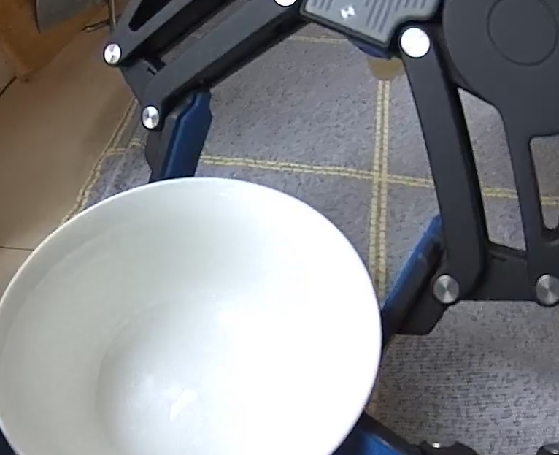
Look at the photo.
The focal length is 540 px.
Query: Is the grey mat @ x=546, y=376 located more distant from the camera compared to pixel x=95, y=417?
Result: Yes.
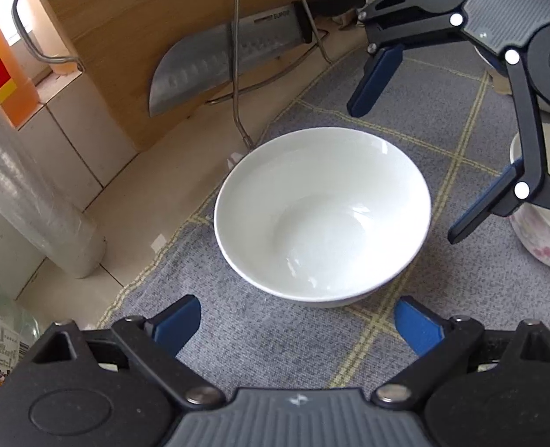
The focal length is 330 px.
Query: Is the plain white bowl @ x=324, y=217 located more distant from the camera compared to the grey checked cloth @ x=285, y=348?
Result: Yes.
